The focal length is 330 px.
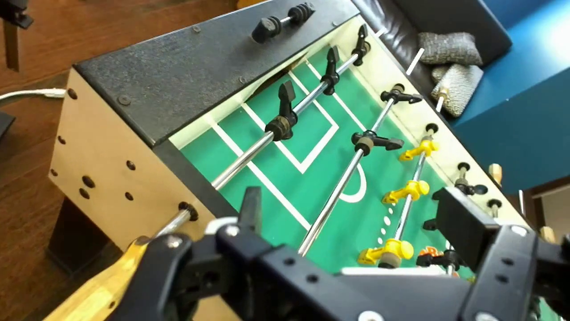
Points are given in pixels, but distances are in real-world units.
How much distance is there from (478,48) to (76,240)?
9.972ft

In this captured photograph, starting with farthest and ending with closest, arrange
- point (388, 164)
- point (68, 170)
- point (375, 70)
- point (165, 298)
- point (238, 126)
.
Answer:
point (375, 70) → point (388, 164) → point (238, 126) → point (68, 170) → point (165, 298)

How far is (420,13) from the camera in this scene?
2.675 meters

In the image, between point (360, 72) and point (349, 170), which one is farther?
point (360, 72)

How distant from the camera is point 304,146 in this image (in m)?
0.705

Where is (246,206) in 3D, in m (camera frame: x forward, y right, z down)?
(0.135, -0.017, 0.019)

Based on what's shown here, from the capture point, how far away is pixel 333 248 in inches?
24.46

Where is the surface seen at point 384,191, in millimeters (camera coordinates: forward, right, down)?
(810, 241, 76)

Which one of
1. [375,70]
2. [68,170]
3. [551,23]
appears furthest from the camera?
[551,23]

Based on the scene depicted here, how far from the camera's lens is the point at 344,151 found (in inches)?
30.90

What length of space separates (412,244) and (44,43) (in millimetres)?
1572

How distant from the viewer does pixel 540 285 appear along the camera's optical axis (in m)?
0.115

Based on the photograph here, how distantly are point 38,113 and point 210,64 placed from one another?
1.079 metres

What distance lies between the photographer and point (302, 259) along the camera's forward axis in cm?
9.3

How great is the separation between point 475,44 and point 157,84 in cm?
298.5

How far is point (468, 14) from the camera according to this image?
2.594 metres

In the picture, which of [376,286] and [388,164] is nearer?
[376,286]

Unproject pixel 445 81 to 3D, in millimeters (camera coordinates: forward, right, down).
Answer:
(2411, 1167, -585)

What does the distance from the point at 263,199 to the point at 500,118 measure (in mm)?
2036

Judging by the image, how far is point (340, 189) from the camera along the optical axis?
22.74 inches

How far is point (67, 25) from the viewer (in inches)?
56.98

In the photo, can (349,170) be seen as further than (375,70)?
No

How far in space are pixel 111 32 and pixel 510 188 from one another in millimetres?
2570
